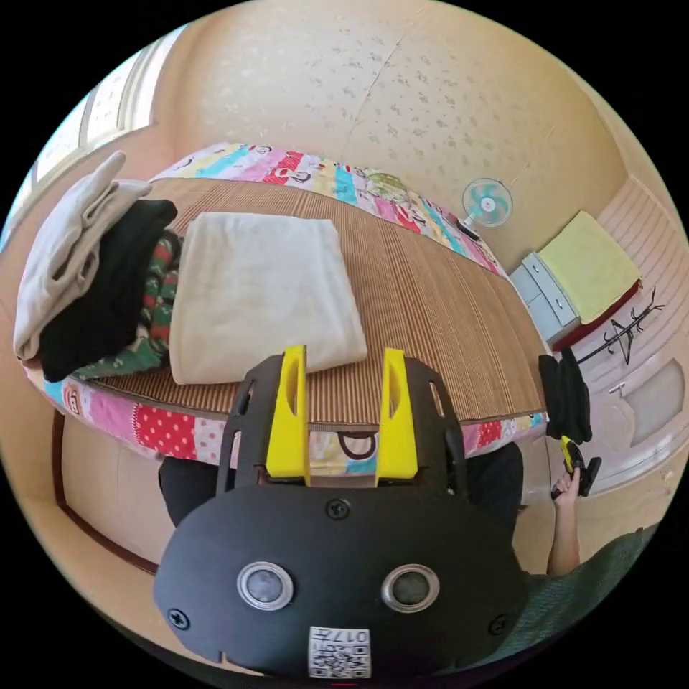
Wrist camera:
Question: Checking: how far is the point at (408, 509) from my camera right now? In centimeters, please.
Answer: 4.5 centimeters

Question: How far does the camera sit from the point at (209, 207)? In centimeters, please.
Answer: 40.5 centimeters

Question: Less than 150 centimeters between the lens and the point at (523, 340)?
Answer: yes

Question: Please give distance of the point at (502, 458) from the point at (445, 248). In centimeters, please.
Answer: 81.8 centimeters

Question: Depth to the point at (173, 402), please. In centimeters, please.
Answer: 20.0 centimeters

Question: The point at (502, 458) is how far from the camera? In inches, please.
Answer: 15.3 inches

